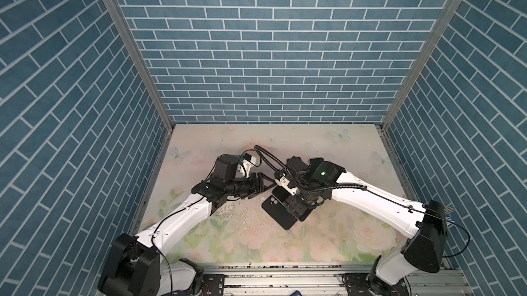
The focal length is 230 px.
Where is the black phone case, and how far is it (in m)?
(279, 212), 0.926 m
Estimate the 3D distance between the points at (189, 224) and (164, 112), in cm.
82.0
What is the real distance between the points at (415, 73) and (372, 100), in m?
0.209
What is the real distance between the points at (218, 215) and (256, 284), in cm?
29.0
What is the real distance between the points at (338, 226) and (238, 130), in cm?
68.7
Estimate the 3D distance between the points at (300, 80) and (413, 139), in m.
0.586
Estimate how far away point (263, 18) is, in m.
0.841
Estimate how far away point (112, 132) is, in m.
0.812
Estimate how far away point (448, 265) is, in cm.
84.3
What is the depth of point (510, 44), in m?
0.619
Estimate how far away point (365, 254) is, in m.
0.826
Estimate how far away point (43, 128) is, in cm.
56.0
